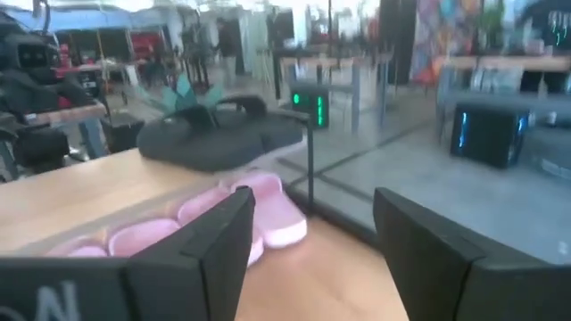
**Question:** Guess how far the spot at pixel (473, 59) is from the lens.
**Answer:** ~241.7 centimeters.

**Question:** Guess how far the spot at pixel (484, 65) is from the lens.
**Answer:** ~237.8 centimeters.

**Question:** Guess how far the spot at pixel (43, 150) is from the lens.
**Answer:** ~58.8 centimeters.

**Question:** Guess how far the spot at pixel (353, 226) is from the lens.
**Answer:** ~45.2 centimeters.

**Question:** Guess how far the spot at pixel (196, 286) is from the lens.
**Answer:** ~6.1 centimeters.

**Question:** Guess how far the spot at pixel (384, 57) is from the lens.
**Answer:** ~359.4 centimeters.

